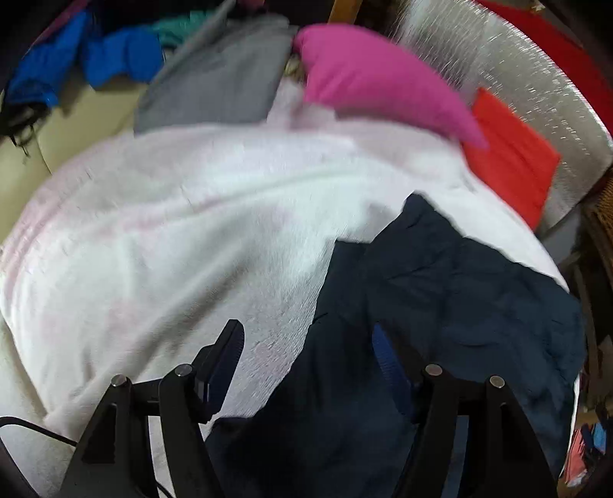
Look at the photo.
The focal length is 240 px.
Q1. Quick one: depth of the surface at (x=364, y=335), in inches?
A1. 5.4

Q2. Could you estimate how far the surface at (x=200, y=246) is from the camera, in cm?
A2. 19.8

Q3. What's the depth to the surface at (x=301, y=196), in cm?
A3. 26.0

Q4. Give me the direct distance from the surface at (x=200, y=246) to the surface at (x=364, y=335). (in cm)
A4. 15.7

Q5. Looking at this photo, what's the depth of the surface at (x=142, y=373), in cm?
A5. 13.1

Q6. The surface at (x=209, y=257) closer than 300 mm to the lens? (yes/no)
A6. Yes.

